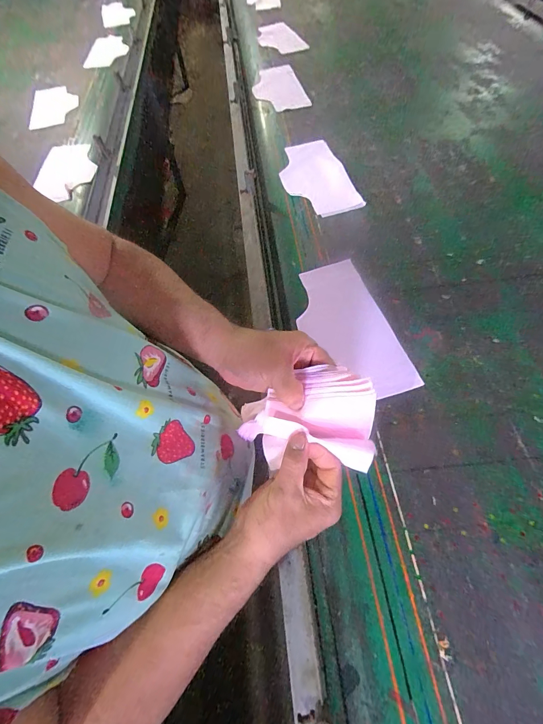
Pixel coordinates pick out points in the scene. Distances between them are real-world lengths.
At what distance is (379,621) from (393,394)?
32.2 cm

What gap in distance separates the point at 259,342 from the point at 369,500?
305 millimetres

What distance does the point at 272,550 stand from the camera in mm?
300

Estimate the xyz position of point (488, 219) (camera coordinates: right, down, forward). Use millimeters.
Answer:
(509, -333, 756)

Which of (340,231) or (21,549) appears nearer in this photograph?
(21,549)

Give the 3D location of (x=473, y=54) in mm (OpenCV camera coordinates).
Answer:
(769, -1170, 1228)

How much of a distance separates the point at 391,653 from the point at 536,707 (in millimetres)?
159

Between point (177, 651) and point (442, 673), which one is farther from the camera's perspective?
point (442, 673)

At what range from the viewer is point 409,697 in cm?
37.7

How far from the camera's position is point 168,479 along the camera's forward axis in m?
0.315

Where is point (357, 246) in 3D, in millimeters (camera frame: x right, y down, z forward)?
(201, -270, 751)

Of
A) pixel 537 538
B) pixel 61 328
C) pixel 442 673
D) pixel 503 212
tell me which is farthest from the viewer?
pixel 503 212

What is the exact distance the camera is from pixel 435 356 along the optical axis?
58.9 centimetres

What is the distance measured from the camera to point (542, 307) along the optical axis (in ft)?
2.086

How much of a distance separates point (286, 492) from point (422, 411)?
0.346m

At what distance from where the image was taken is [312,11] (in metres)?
1.608

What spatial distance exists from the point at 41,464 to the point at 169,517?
0.129 metres

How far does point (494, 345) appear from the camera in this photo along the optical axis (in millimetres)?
598

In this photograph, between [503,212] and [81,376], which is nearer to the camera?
[81,376]

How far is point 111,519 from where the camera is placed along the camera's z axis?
260 mm

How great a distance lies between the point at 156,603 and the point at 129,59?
7.517ft

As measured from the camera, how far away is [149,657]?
0.930ft

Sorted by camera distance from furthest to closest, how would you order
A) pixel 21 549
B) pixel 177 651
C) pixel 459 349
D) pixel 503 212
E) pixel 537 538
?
pixel 503 212 > pixel 459 349 > pixel 537 538 > pixel 177 651 > pixel 21 549
